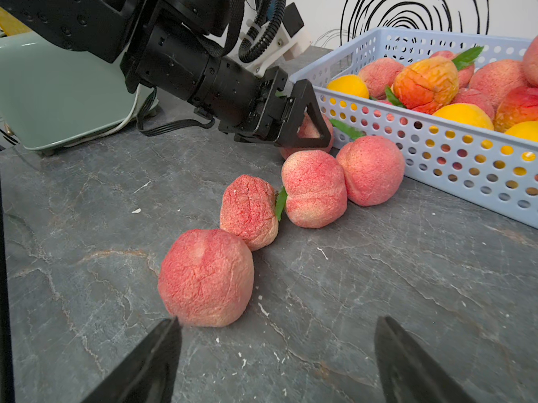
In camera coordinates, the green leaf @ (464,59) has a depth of 0.365 m.
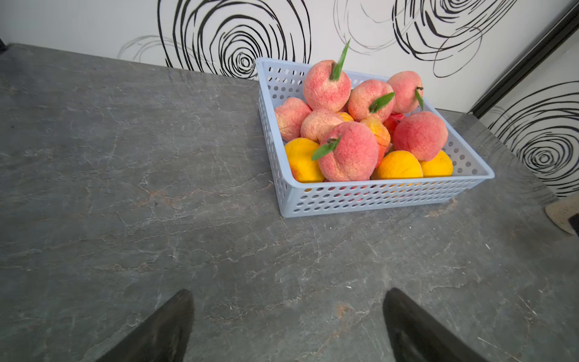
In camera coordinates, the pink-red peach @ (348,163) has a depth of 0.215 m.
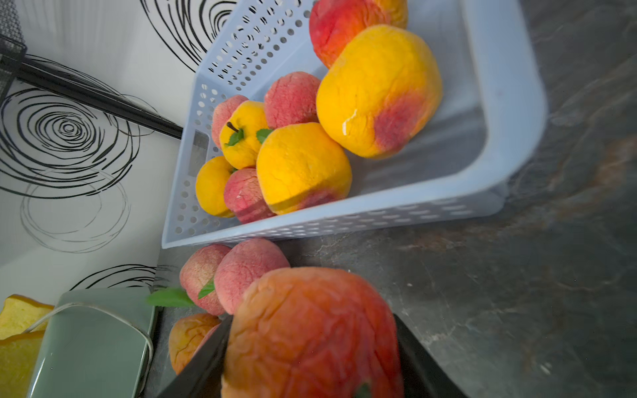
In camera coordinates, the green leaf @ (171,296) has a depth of 0.236 m.
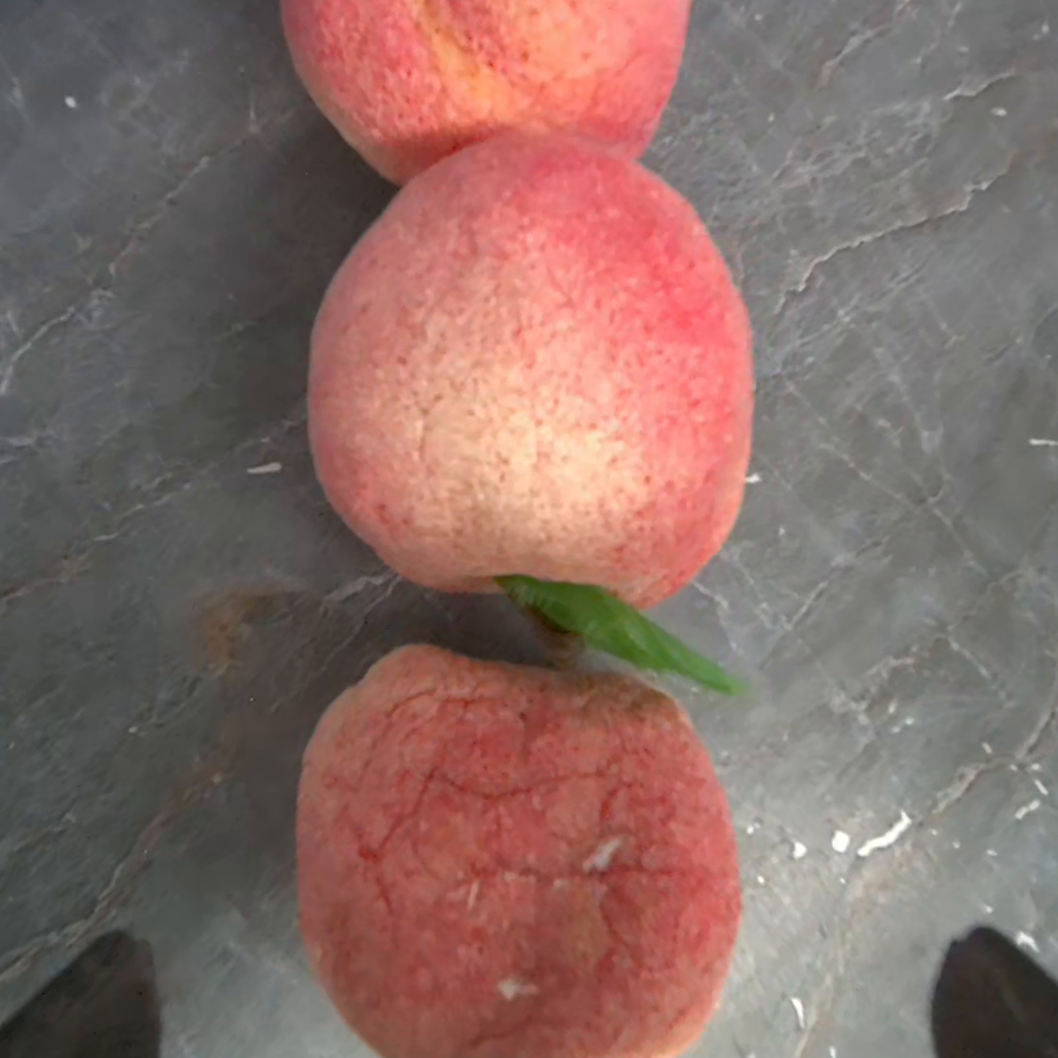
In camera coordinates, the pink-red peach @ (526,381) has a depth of 0.107 m.
